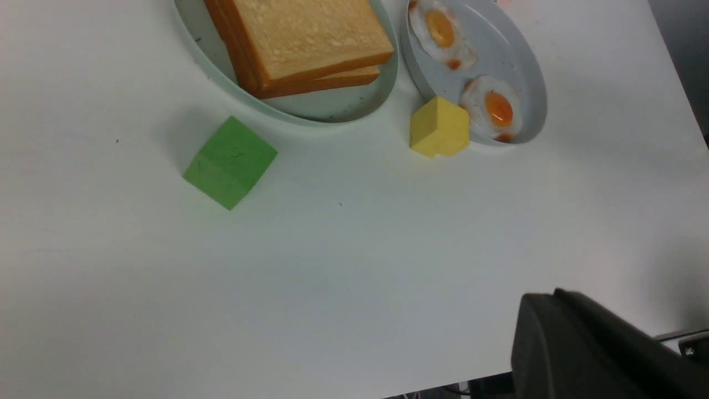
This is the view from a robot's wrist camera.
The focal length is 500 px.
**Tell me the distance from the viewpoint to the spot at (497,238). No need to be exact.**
About 45 cm from the camera.

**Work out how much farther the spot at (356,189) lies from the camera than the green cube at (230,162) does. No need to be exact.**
Approximately 9 cm.

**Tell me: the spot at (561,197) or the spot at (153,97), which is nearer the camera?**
The spot at (153,97) is in front.

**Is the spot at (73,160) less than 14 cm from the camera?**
no

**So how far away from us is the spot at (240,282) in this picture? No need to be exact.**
I'd say 30 cm.

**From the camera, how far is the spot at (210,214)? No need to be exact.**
I'd estimate 30 cm.

